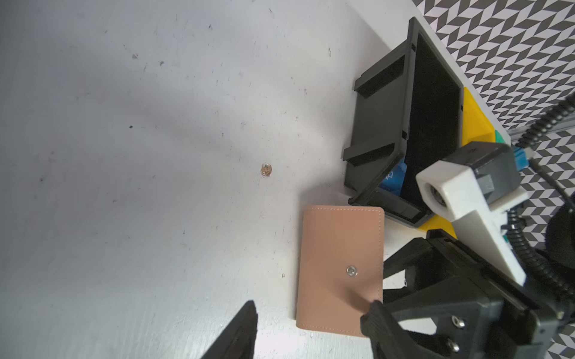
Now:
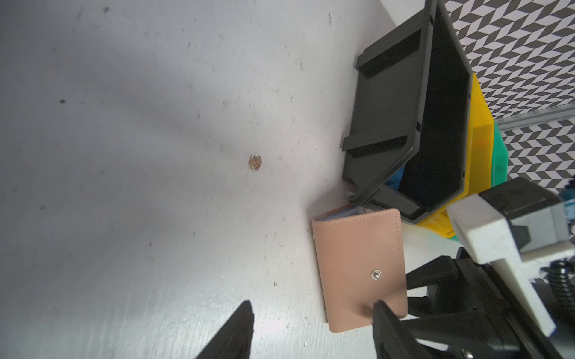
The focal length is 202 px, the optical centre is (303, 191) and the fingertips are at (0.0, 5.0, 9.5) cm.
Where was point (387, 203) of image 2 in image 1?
[385, 206]
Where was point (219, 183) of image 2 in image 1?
[237, 187]
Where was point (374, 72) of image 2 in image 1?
[370, 92]
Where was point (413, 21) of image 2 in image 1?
[399, 49]
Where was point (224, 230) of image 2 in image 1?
[240, 225]
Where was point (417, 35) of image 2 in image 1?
[402, 60]
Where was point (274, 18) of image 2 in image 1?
[282, 56]
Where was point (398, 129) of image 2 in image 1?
[387, 138]
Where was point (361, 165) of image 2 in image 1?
[359, 172]
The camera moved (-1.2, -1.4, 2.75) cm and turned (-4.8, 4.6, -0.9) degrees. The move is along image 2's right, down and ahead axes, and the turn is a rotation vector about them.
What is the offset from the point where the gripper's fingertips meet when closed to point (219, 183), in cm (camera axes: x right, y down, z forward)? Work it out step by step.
Same point in image 1: (237, 187)
Lens distortion: small
Corrected for the turn = (237, 187) rotated by (4.8, -4.6, 0.9) degrees = (218, 168)
Parallax in y = 168 − 183 = -15 px
Pixels from centre = 168 − 191 = -23 px
Depth = (focal length × move down − pixels from centre × move ahead) / parallax = (202 × (-1.4) − (-23) × 2.75) / (-15) = (-282.8 − (-63.25)) / (-15) = -219.55 / (-15) = 14.6 cm
Right of the camera = (x − centre x) × depth / focal length = (219 − 303) × 14.6 / 202 = -6.1 cm
Down from the camera = (y − centre y) × depth / focal length = (183 − 191) × 14.6 / 202 = -0.6 cm
Offset = (right, down, depth) − fingertips = (-6.1, -0.6, 14.6) − (0.0, 5.0, 9.5) = (-6.1, -5.6, 5.1) cm
Between the fingers? no
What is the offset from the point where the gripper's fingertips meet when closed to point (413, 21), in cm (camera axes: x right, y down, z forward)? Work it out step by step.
Same point in image 1: (399, 49)
Lens distortion: small
Corrected for the turn = (399, 49) rotated by (4.8, -4.6, 0.9) degrees = (388, 29)
Parallax in x = 388 − 413 = -25 px
Pixels from centre = 388 − 303 = 85 px
Depth = (focal length × move right − pixels from centre × move ahead) / parallax = (202 × (-1.2) − 85 × 2.75) / (-25) = (-242.4 − 233.75) / (-25) = -476.15 / (-25) = 19.0 cm
Right of the camera ≈ 10.4 cm
Down from the camera ≈ -15.2 cm
Offset = (right, down, depth) − fingertips = (10.4, -15.2, 19.0) − (0.0, 5.0, 9.5) = (10.4, -20.2, 9.5) cm
Between the fingers? no
